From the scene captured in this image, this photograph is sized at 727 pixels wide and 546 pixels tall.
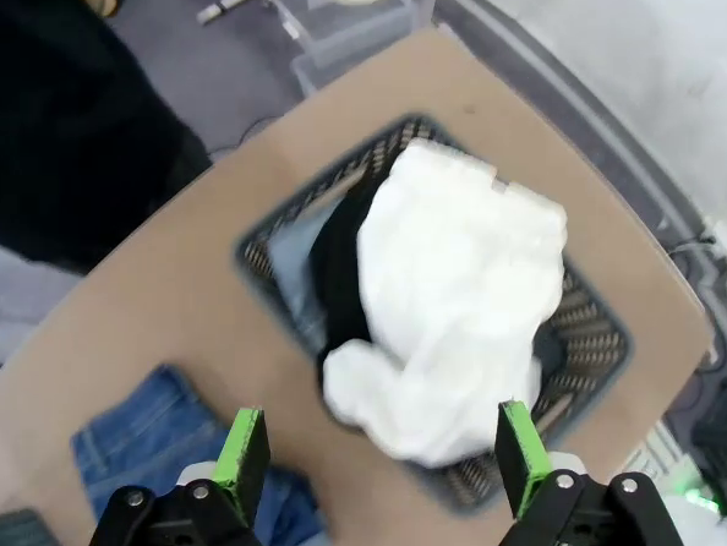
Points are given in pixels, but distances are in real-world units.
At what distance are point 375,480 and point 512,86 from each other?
1577 mm

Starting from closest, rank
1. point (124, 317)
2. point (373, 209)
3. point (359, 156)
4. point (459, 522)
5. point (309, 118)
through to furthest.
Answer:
point (373, 209) < point (359, 156) < point (459, 522) < point (124, 317) < point (309, 118)

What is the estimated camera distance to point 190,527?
0.282ft

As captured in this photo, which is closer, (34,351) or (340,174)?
(340,174)

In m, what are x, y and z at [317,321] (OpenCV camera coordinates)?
(-0.039, 0.041, 0.371)

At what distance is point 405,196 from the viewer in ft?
0.871

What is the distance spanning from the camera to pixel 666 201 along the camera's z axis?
144.6cm

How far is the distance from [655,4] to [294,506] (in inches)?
62.11

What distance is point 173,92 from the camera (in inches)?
60.48

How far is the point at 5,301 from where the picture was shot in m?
1.326

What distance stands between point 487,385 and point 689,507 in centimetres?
57.0

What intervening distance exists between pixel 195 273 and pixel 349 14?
1544 mm

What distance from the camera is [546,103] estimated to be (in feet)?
5.069

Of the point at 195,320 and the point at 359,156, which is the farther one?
the point at 195,320

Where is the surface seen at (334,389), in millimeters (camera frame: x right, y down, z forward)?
(-21, 83, 307)

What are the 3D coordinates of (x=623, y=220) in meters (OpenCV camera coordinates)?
(0.332, -0.067, 0.497)

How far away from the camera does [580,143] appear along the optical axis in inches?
59.46

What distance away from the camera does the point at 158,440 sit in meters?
0.405

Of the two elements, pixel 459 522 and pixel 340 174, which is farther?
pixel 459 522

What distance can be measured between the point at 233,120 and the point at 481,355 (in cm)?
148.1

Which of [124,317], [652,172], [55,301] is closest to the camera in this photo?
[124,317]

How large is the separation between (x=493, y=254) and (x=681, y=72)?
142.6 centimetres

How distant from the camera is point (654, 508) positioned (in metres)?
0.075
